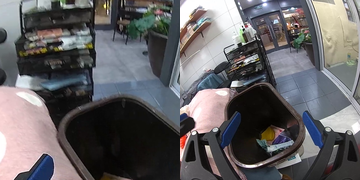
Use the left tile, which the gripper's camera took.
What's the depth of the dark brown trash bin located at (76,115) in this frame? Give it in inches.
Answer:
About 13.6 in
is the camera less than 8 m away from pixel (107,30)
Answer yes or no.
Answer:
Yes
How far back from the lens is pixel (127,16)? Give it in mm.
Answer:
About 3526 mm
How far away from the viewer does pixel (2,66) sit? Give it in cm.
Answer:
About 125.8 cm
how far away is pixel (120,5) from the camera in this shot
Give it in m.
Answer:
About 3.770 m
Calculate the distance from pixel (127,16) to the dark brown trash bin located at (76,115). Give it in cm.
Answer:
About 372.7 cm
